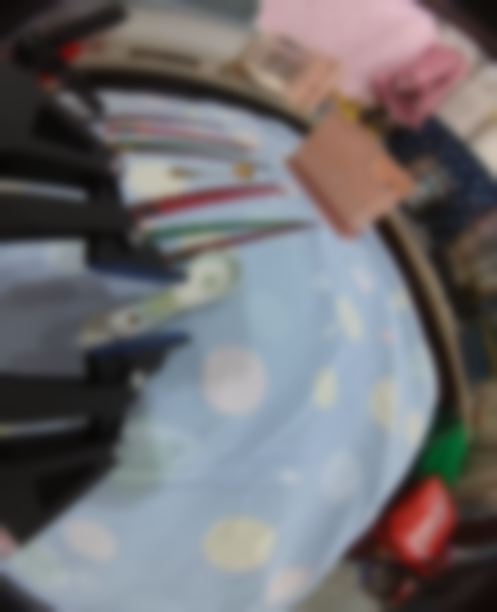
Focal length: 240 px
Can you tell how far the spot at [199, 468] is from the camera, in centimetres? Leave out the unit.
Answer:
11
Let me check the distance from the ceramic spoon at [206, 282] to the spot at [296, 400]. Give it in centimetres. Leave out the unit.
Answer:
11
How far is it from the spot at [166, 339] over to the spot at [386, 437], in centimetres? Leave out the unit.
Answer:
22
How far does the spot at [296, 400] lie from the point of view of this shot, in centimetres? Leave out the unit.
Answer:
16
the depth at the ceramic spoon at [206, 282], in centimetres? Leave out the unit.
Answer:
16
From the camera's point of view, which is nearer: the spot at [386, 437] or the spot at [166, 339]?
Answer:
spot at [166, 339]
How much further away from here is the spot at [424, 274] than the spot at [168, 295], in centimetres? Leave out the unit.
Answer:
32
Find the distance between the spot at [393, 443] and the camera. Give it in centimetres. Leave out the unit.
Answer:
17
